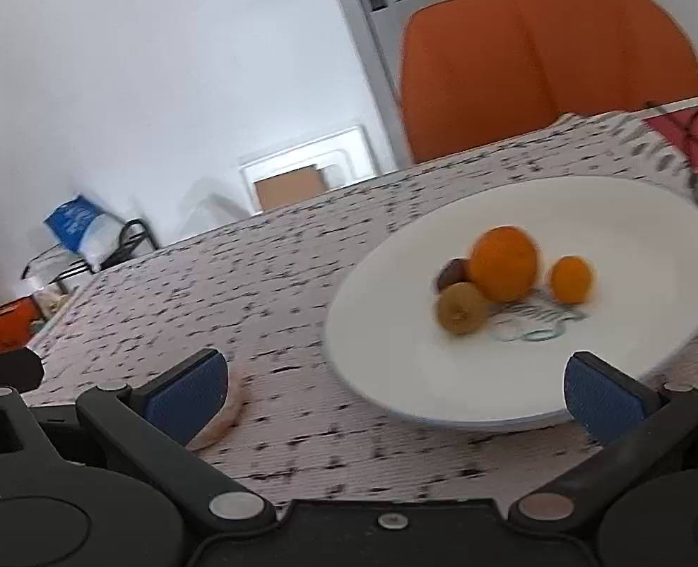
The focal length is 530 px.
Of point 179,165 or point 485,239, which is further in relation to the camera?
point 179,165

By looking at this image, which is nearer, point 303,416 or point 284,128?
point 303,416

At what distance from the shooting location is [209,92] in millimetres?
1713

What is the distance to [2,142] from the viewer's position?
6.159 ft

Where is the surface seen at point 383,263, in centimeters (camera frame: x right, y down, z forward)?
(2.1, -1.2, 32.0)

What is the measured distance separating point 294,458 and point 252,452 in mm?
27

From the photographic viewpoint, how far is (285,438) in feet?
0.874

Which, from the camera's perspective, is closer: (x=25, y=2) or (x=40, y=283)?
(x=25, y=2)

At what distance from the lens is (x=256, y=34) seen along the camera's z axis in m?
1.598

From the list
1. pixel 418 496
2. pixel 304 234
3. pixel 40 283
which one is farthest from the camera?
pixel 40 283

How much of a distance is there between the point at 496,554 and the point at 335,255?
37.8cm

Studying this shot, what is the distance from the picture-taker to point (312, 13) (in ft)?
5.065

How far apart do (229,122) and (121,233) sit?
23.03 inches

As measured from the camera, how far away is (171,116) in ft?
5.810

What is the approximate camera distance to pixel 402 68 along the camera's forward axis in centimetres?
70.0

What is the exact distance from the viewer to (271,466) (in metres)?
0.252

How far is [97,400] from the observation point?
0.277ft

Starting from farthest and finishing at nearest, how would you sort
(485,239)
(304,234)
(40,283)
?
1. (40,283)
2. (304,234)
3. (485,239)

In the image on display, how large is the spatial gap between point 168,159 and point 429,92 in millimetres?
1418

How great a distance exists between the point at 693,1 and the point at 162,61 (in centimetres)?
167.3

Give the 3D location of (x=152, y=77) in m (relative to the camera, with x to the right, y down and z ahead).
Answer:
(-0.718, -0.719, 1.701)

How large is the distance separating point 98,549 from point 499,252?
0.250 meters

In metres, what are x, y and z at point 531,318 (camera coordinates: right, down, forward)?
(0.096, 0.019, 0.267)
